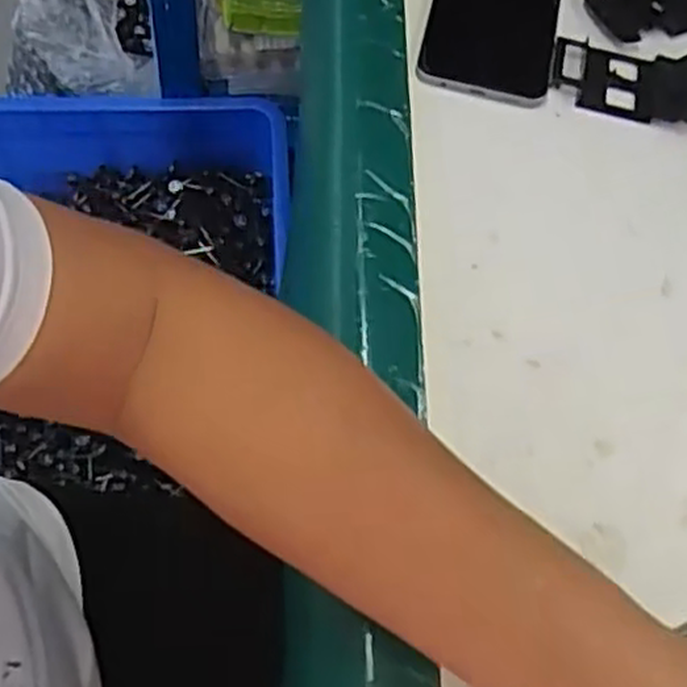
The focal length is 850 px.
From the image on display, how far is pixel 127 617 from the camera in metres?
0.573

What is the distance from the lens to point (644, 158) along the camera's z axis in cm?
47.1

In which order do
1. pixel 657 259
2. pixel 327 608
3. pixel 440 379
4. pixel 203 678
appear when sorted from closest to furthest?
pixel 327 608 → pixel 440 379 → pixel 657 259 → pixel 203 678

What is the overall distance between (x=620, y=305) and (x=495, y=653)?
200mm

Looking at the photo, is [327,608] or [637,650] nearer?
[637,650]

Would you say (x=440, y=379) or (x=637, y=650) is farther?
(x=440, y=379)

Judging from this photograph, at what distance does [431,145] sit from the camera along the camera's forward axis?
453mm

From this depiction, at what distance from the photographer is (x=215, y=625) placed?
0.568m

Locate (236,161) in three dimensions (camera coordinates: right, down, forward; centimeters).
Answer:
(-13.8, -23.5, 106.3)

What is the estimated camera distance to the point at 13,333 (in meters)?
0.263

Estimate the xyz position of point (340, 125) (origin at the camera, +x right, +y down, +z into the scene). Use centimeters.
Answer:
(-0.2, -12.1, 46.0)

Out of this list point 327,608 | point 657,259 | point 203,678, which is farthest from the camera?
point 203,678

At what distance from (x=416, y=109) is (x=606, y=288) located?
13.6 centimetres

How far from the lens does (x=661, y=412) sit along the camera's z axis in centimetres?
42.1

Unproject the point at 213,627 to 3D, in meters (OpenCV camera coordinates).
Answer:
(-0.082, 0.168, 0.568)

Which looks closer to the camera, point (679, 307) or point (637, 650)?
point (637, 650)

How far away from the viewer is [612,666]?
0.924ft

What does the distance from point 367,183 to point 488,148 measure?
7.1cm

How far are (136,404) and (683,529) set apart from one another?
0.240m

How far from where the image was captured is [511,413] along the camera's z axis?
0.409m

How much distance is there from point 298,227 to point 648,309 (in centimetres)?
34.9

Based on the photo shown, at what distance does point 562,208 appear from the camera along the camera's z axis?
0.458 meters
